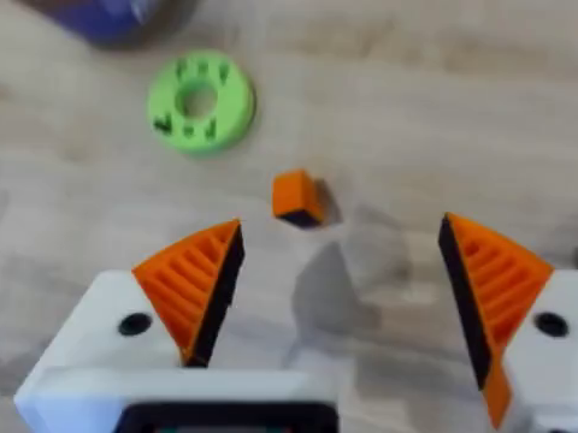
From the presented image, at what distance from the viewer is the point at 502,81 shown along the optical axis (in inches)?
13.20

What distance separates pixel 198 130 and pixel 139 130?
68mm

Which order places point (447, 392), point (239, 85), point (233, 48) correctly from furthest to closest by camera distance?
point (233, 48) > point (239, 85) > point (447, 392)

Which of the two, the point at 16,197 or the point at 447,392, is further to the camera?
the point at 16,197

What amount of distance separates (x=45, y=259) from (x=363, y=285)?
275 mm

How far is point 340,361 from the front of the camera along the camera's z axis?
0.330m

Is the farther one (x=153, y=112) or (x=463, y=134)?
(x=153, y=112)

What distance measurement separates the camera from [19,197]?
16.42 inches

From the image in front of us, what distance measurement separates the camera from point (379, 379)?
32.1 centimetres

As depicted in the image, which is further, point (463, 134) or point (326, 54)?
point (326, 54)

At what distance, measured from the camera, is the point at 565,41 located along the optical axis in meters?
0.330

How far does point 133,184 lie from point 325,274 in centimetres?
18.5

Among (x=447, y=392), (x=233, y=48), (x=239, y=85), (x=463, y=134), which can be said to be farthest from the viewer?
(x=233, y=48)

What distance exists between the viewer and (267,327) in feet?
1.136

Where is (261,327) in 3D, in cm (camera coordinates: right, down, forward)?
(-2.0, 8.7, 34.7)

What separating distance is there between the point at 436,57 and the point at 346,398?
28.0 centimetres

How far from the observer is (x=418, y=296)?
1.060 ft

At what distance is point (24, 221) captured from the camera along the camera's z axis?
0.412 meters

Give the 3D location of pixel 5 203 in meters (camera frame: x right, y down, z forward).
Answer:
(-0.253, -0.012, 0.419)

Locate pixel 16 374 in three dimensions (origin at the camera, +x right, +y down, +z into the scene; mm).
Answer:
(-226, 132, 392)

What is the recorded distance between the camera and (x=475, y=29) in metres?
0.349

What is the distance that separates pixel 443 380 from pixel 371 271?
0.094 metres

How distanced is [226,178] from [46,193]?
167mm
